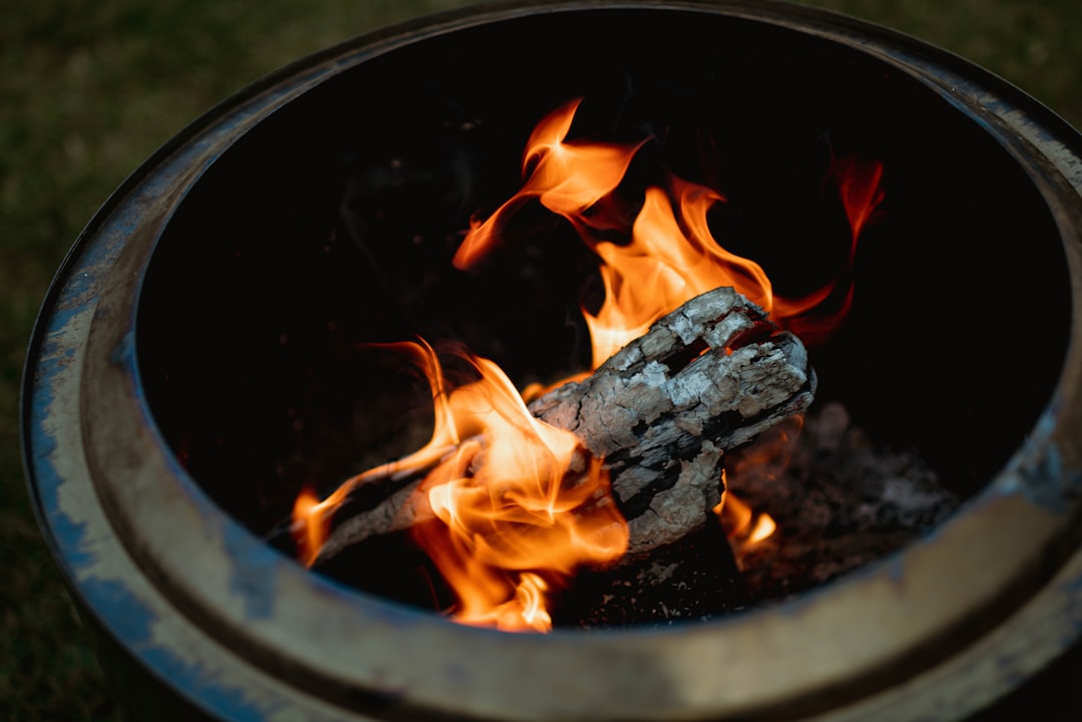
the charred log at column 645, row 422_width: 91 mm
